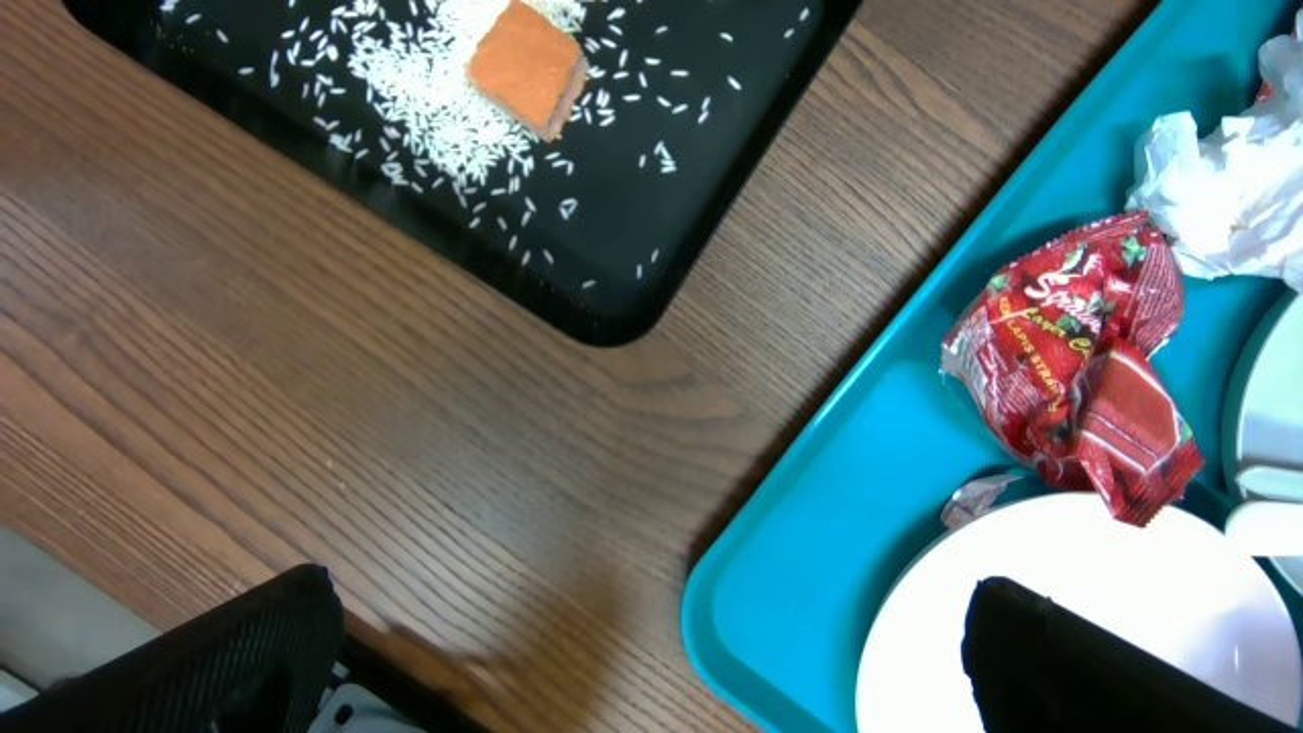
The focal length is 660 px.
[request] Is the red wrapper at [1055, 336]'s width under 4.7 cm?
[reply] no
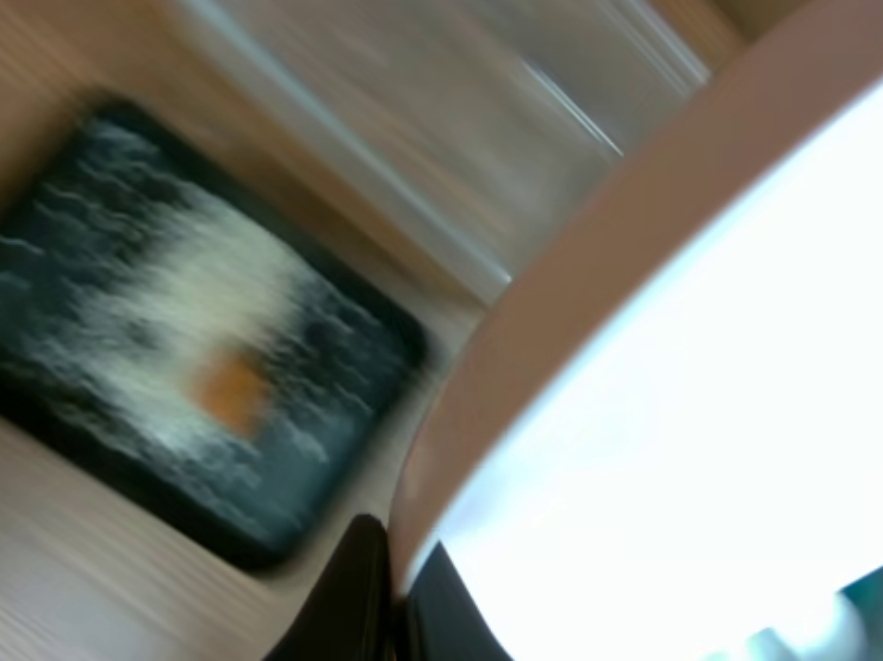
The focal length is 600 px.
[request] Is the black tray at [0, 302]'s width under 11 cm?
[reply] no
